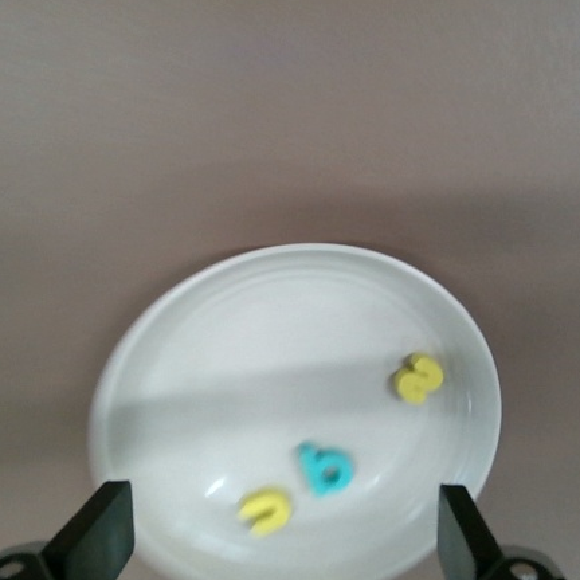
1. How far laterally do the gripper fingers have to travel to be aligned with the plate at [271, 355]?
Left by 1.4 centimeters
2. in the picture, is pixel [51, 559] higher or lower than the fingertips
Lower
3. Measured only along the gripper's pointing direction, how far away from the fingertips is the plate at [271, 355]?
10.0 centimeters
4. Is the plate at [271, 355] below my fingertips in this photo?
No
